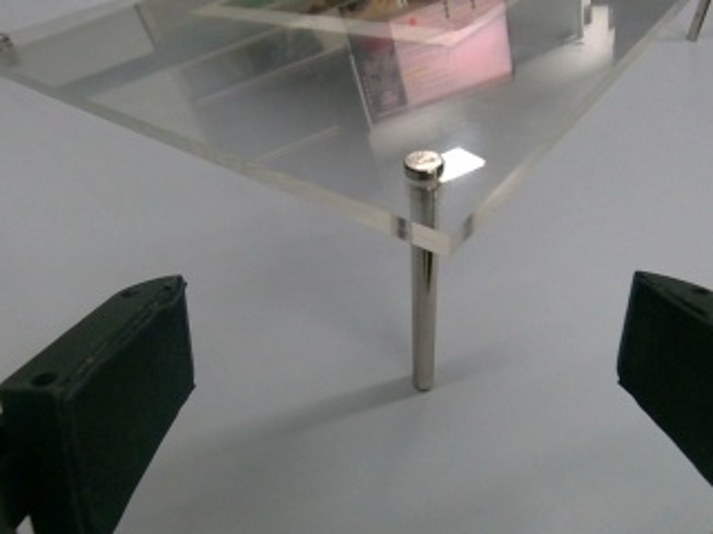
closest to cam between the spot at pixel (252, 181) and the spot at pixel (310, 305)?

the spot at pixel (310, 305)

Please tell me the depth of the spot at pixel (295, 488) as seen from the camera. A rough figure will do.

116 millimetres

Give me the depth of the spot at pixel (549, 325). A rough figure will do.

153 millimetres

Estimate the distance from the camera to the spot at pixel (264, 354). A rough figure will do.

138 millimetres

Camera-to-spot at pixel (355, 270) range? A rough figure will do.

161 millimetres

